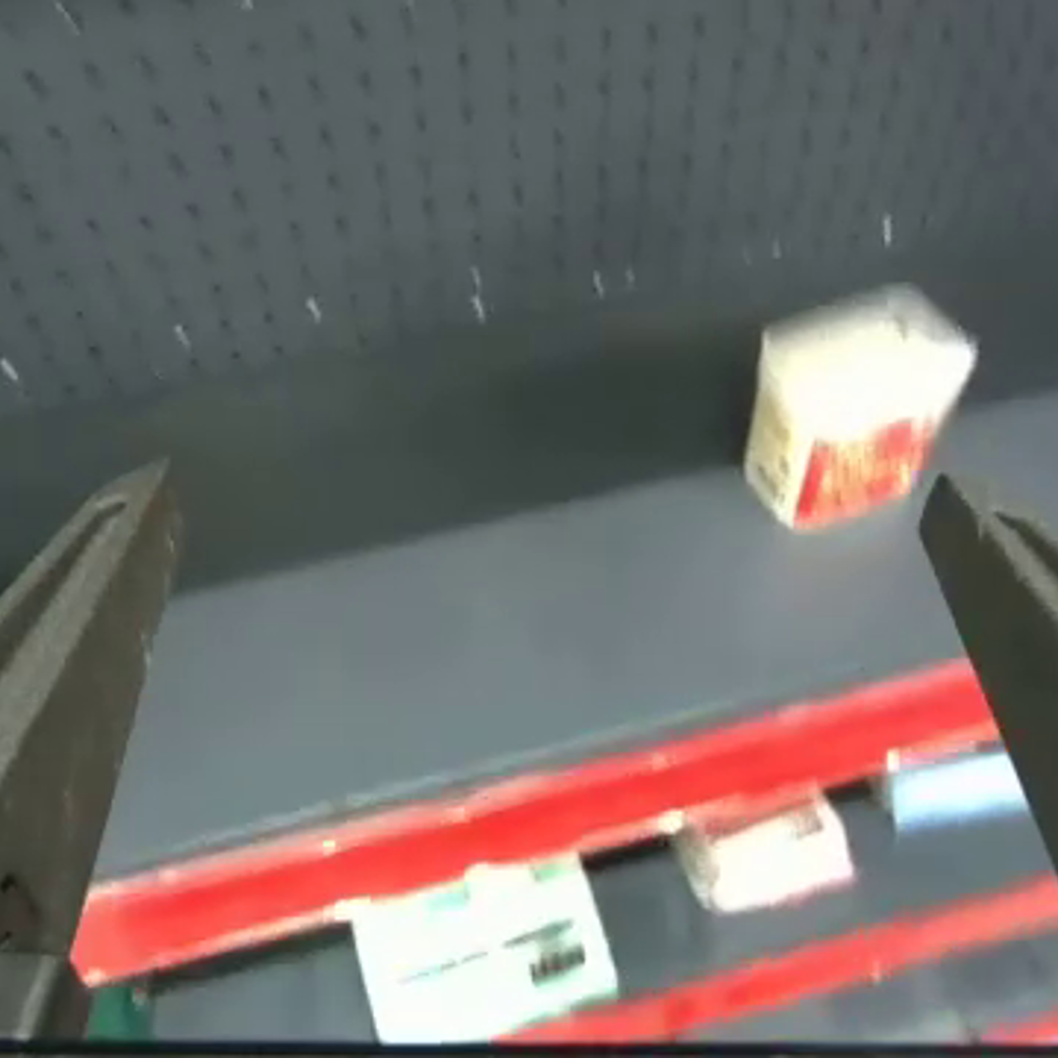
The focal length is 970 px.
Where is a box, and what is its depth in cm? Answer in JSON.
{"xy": [862, 371], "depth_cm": 42.3}
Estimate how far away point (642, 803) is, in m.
0.40
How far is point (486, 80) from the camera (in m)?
0.49
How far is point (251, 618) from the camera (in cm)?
45.9
